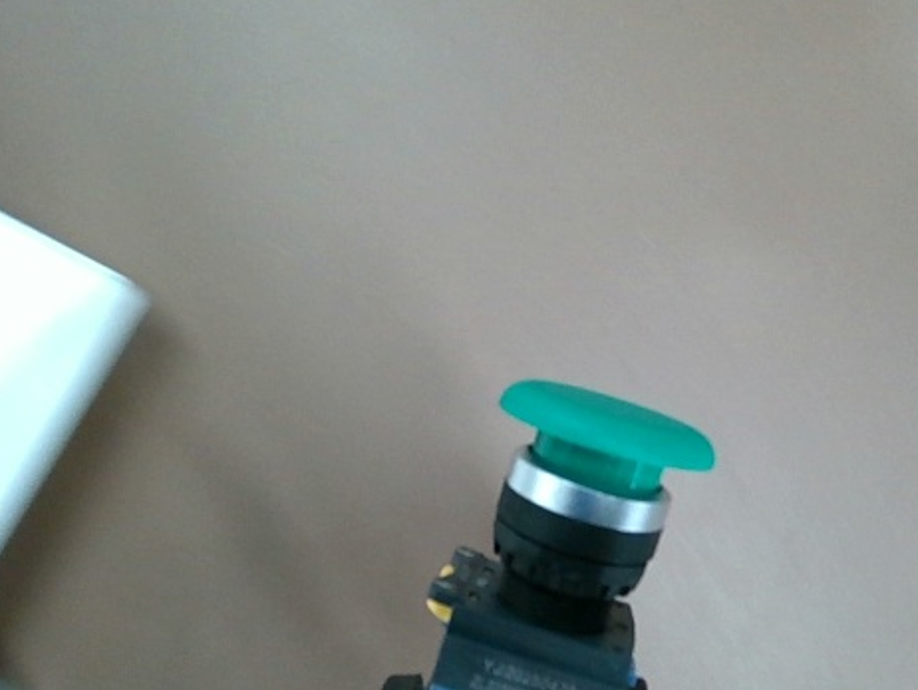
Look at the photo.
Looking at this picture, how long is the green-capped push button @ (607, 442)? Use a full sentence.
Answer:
The maximum extent of the green-capped push button @ (607, 442) is roughly 1.3 inches.
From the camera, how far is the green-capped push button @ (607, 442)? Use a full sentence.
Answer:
From the look of it, the green-capped push button @ (607, 442) is 4.9 inches from the camera.
